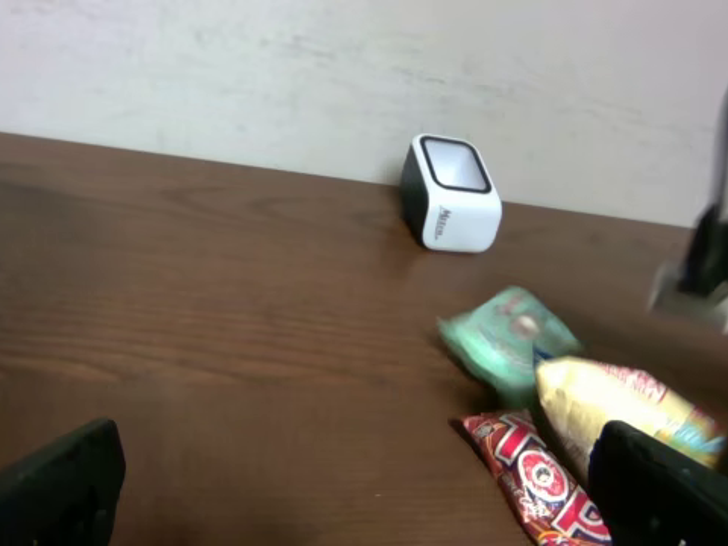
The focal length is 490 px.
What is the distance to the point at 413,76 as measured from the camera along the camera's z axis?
57.3 cm

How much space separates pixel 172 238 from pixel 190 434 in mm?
206

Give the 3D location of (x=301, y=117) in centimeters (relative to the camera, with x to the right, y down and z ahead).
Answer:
(-7.3, -18.1, 57.2)

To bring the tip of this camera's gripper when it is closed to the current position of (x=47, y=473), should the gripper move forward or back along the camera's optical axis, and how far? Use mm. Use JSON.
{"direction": "back", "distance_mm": 21}

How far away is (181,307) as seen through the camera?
0.357 m

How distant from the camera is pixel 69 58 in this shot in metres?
0.491

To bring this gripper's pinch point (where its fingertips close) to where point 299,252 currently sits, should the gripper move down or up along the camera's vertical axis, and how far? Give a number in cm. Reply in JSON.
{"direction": "up", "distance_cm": 5.3}

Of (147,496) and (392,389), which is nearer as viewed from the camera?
(147,496)

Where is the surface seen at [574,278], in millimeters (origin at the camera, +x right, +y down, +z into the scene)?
(232, 6, 547)

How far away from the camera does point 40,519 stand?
72 mm

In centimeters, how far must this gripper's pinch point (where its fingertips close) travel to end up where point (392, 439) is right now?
22.2

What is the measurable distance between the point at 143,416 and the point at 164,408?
1.2 cm

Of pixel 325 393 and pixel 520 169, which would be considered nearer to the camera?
pixel 325 393

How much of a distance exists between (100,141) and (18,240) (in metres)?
0.209

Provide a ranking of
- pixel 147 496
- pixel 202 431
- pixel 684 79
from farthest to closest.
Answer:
pixel 684 79 > pixel 202 431 > pixel 147 496

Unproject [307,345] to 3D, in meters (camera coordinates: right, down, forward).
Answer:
(-0.041, 0.052, 0.356)

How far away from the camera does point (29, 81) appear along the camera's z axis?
1.623 feet

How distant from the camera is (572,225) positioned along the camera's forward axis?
67.6 centimetres

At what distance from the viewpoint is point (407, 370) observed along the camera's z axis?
360mm

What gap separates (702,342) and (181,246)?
51.3cm

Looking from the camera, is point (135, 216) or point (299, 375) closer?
point (299, 375)

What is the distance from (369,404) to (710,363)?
35.6 cm

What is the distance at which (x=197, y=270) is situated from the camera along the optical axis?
1.298ft

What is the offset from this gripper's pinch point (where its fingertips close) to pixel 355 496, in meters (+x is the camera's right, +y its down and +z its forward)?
(-0.002, 0.088, 0.171)

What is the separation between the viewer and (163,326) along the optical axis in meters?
0.335

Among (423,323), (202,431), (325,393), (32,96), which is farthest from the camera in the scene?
(32,96)
